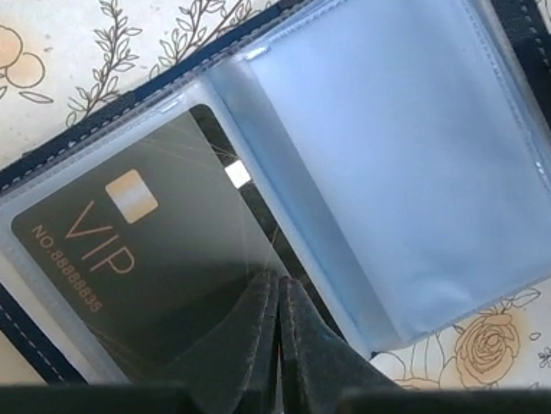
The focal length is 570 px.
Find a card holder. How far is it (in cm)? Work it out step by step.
Pixel: (403, 163)
Edge pixels: (217, 41), (397, 346)
Span in pixels = √((397 - 217)² + (346 - 41)²) = 354 px
Real span ≈ 9.6 cm
Distance from the camera = focal length · real span / span in pixels = 570 · 9.6 / 354 = 15.5 cm
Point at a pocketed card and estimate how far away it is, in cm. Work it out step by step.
Pixel: (149, 243)
Edge pixels: (47, 307), (253, 185)
Span in pixels = √((253 - 47)² + (307 - 185)²) = 239 px
Real span ≈ 5.7 cm
Distance from the camera = focal length · real span / span in pixels = 570 · 5.7 / 239 = 13.6 cm
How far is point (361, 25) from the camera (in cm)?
13.8
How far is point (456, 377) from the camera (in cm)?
19.0
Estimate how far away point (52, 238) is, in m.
0.128
